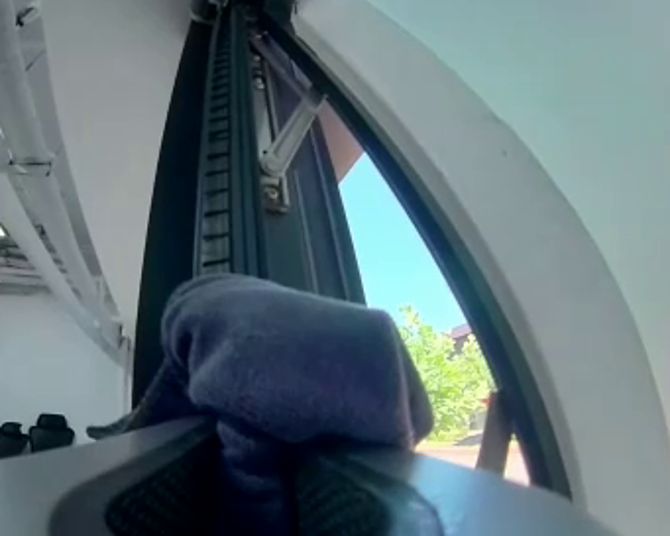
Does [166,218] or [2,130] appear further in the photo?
[2,130]

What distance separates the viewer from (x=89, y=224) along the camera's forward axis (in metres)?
0.697

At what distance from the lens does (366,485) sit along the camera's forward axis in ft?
0.229

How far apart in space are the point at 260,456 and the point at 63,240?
1.556m

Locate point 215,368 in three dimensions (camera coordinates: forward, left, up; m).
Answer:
(0.086, 0.037, -0.033)

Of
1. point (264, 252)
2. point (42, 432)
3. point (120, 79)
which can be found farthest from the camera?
point (42, 432)

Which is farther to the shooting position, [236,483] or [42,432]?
[42,432]

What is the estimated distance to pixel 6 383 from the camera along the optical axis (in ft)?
6.309

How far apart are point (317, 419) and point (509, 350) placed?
18.4 centimetres

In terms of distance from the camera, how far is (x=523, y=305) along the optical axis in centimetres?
22.1

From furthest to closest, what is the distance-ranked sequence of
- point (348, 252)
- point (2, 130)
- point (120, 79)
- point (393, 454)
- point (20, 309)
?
1. point (20, 309)
2. point (2, 130)
3. point (120, 79)
4. point (348, 252)
5. point (393, 454)

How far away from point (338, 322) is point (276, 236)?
0.100m

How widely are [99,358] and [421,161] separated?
3864 mm

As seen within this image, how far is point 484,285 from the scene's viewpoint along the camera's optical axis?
226mm

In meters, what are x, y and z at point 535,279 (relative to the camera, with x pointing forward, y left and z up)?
(0.213, -0.150, -0.008)

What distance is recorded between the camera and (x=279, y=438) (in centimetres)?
8.8

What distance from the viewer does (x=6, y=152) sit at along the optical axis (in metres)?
0.573

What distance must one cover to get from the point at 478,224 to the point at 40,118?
1.125 metres

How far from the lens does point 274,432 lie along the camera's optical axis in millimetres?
88

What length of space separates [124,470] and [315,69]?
339mm

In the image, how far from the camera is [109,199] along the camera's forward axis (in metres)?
0.641

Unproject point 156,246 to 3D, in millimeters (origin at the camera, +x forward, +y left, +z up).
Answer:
(153, 104, 13)

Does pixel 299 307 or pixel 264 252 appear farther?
pixel 264 252
